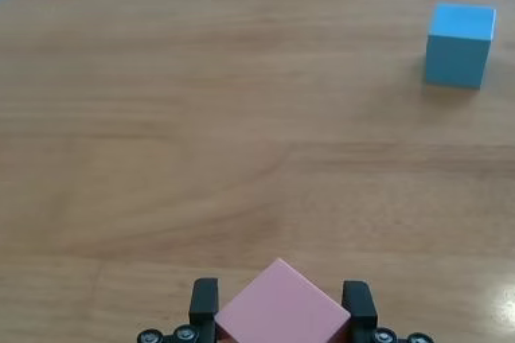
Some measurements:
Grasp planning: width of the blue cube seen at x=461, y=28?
About 2.9 centimetres
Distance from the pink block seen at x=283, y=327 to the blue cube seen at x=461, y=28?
About 18.0 centimetres
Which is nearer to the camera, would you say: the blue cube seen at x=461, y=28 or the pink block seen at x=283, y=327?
The pink block
